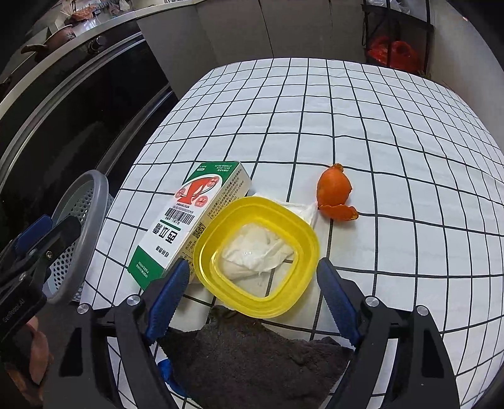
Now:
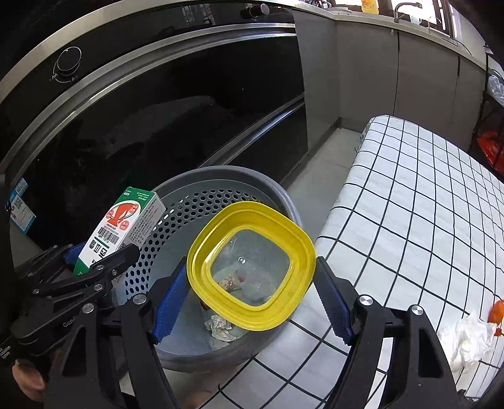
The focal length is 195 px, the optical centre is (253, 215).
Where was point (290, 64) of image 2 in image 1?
[145, 67]
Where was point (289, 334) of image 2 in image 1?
[95, 256]
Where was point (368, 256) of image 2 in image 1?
[137, 189]
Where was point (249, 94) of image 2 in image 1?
[110, 110]
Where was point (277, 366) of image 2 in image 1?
[92, 279]
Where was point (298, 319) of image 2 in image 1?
[99, 245]
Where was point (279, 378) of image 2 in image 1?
[94, 287]
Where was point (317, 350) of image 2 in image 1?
[106, 262]
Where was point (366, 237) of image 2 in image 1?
[140, 176]
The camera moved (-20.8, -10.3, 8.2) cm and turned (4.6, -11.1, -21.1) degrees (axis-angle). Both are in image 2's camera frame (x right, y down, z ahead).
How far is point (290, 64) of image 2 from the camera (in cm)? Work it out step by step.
Same point in image 1: (145, 67)
Lens distortion: too large to triangulate
Depth by eye: about 49.4 cm
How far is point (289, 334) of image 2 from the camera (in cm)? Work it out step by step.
Same point in image 1: (95, 256)
Lens distortion: too large to triangulate
Depth by eye: about 14.3 cm
